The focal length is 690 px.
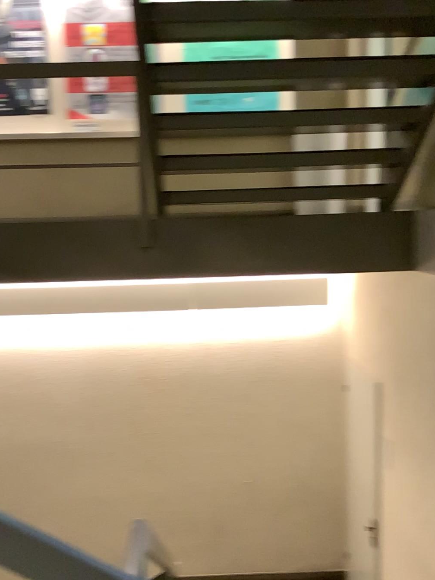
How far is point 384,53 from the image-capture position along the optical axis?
3.36 metres

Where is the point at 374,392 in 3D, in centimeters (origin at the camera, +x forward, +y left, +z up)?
(442, -101, -66)

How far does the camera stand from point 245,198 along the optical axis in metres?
4.06

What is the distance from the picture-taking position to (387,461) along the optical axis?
12.8 ft

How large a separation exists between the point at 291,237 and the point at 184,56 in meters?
1.36

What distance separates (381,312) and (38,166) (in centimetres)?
220

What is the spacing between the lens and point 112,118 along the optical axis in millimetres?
3928

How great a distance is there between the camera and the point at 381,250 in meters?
4.13

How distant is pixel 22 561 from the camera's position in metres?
1.20

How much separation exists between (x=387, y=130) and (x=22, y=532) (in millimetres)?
2959

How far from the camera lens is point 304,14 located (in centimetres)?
290

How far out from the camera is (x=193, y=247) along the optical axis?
4.14 m

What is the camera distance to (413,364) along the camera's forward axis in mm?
3694

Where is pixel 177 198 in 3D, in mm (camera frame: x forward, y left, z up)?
(4039, 233, 530)

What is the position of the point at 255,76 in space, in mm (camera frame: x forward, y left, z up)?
(3193, -172, 975)

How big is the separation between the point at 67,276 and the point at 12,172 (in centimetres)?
69
